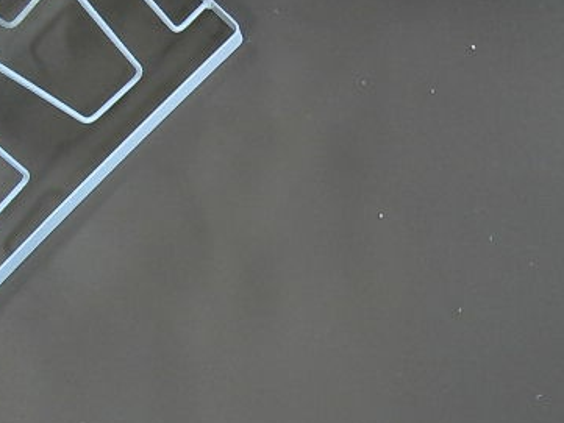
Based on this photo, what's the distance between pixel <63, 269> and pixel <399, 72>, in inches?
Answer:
8.6 in or so.
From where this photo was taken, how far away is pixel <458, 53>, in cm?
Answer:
Somewhere near 41.0 cm.
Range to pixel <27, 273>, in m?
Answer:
The camera is 0.407 m from pixel <27, 273>.
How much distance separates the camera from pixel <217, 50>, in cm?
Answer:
It's about 41.3 cm away.
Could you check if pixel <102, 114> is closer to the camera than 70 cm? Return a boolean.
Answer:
True
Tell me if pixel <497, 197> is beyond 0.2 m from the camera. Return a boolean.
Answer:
True
